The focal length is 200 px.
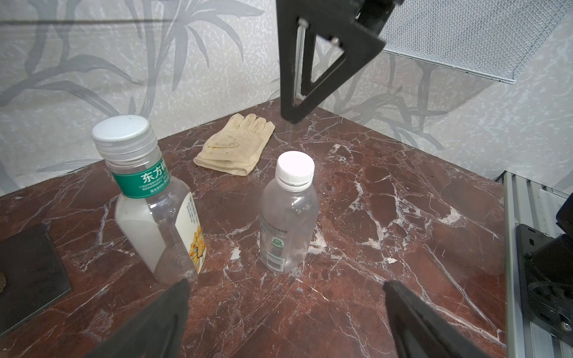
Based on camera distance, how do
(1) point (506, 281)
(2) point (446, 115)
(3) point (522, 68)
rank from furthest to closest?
(2) point (446, 115) > (3) point (522, 68) > (1) point (506, 281)

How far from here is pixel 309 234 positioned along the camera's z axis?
25.3cm

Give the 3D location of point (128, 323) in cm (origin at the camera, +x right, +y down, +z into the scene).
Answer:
(-4.9, 4.3, 6.3)

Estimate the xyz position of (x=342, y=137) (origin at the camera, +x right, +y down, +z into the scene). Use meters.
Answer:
(0.169, -0.111, 0.598)

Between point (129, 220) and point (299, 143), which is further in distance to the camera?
point (299, 143)

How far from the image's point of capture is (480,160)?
57.1cm

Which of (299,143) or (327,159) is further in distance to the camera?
(299,143)

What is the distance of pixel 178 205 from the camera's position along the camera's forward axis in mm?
206

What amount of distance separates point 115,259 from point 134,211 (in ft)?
0.545

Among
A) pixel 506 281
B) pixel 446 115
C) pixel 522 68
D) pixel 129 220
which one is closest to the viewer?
pixel 129 220

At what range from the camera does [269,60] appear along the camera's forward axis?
71.6 centimetres

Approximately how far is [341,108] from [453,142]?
366mm

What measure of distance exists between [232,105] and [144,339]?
682 millimetres

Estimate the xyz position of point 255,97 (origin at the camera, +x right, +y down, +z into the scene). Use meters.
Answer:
(-0.112, -0.276, 0.739)

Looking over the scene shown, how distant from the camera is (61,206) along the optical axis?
342 millimetres

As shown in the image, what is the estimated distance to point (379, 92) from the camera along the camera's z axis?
2.176 feet

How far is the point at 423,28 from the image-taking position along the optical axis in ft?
1.731

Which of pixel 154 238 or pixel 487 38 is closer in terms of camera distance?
pixel 154 238

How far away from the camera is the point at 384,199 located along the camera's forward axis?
0.426m

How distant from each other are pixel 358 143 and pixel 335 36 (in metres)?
0.502

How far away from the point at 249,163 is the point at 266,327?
297mm

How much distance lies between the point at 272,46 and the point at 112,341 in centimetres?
79.9

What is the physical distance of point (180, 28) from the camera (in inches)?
18.70
